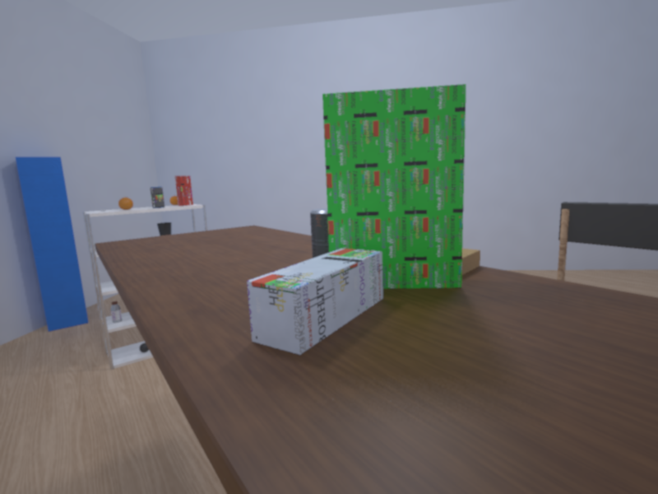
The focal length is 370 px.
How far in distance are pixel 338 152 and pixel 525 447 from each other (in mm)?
431

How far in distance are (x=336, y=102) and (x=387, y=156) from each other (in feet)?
0.355

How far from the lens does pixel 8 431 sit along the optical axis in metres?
1.563

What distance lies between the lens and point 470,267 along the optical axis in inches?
26.25

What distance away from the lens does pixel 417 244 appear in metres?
0.568

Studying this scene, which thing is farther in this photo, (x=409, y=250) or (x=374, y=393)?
(x=409, y=250)

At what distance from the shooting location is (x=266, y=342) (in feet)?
1.309

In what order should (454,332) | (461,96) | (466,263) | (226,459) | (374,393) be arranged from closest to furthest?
(226,459) < (374,393) < (454,332) < (461,96) < (466,263)

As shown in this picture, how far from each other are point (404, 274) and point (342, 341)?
0.212 meters

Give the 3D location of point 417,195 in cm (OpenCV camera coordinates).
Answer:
(13.3, -7.7, 55.4)

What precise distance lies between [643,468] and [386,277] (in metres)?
0.386

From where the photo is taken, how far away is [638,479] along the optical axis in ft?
0.685

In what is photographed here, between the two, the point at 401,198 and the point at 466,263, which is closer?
the point at 401,198

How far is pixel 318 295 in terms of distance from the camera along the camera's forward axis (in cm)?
39.6

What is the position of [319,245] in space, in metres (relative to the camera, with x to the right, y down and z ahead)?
(-0.016, -0.002, 0.640)

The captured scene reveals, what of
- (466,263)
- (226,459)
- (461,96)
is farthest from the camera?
(466,263)

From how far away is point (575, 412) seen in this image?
268mm

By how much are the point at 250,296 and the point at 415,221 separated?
286 mm

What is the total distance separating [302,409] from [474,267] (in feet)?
1.632

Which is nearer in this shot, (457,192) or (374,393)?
(374,393)

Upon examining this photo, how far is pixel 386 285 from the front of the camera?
58.4 centimetres

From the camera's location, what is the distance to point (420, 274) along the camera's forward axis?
1.888 ft

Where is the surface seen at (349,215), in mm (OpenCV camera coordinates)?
(32, -49, 570)
